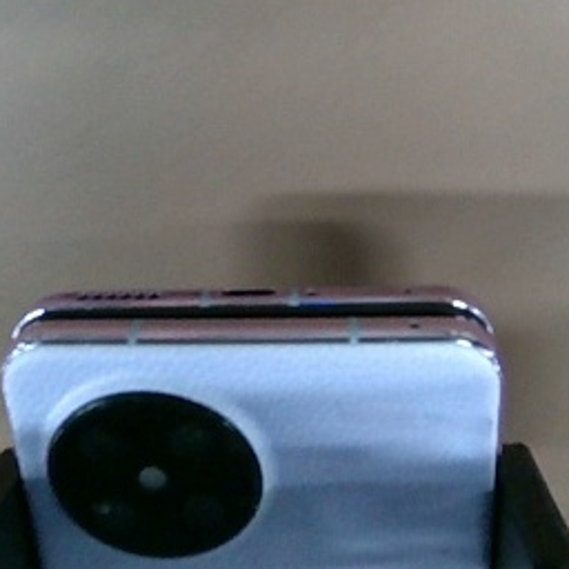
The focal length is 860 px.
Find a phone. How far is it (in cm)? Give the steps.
Location: (256, 498)
Opposite edges: (27, 486), (492, 486)
Size in the image = 492 − 27 = 465 px
Physical size ≈ 7.2 cm
Distance from the camera = focal length × physical size ÷ size in the image = 860 × 7.2 ÷ 465 = 13.3 cm
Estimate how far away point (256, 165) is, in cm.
17.0
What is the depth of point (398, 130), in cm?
16.4
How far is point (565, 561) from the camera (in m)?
0.11
